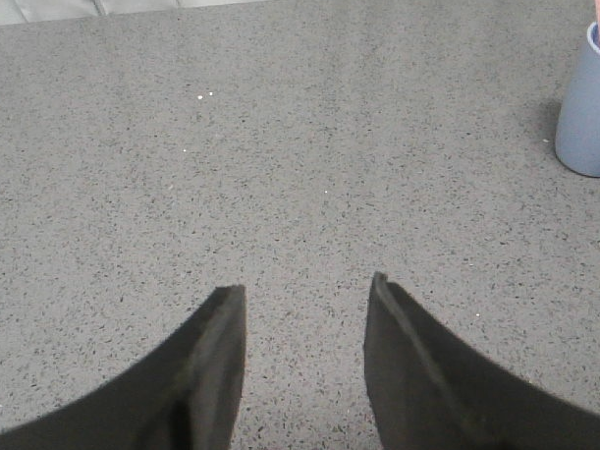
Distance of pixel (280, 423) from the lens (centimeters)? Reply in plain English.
Pixel (280, 423) lies at roughly 28.3 centimeters from the camera.

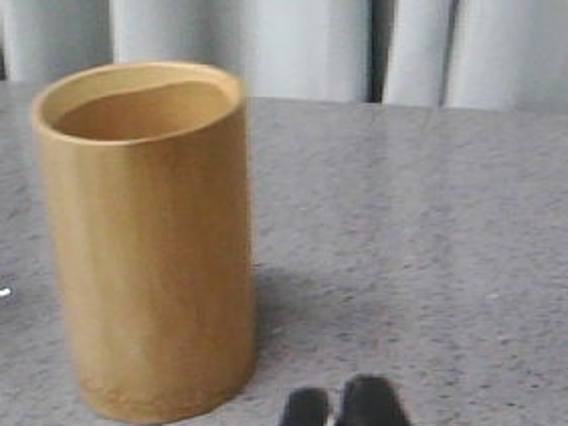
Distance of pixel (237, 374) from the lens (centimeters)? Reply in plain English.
Pixel (237, 374) lies at roughly 42.4 centimeters from the camera.

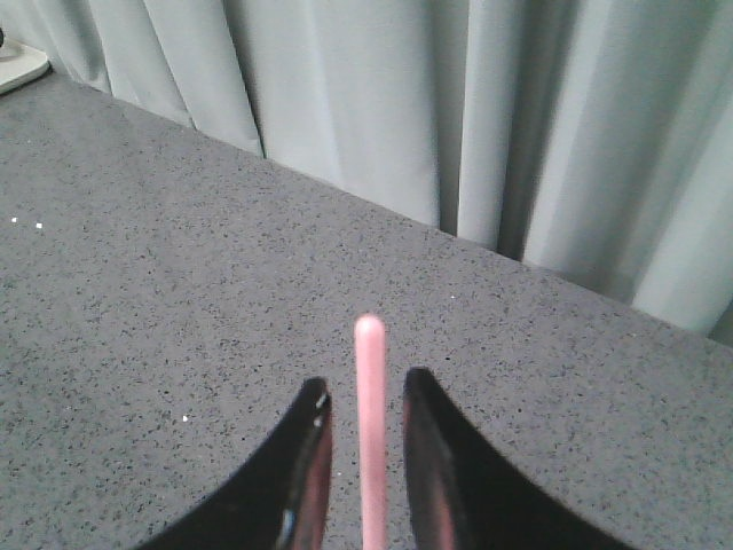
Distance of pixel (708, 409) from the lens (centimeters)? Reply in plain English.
Pixel (708, 409) lies at roughly 35.1 centimeters from the camera.

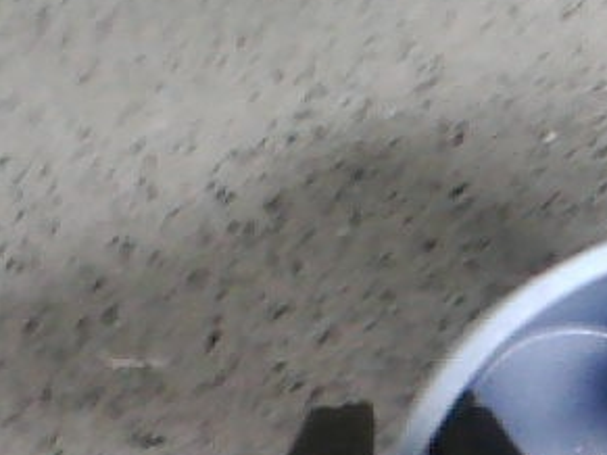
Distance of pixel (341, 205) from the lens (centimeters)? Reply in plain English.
Pixel (341, 205) lies at roughly 21.0 centimeters from the camera.

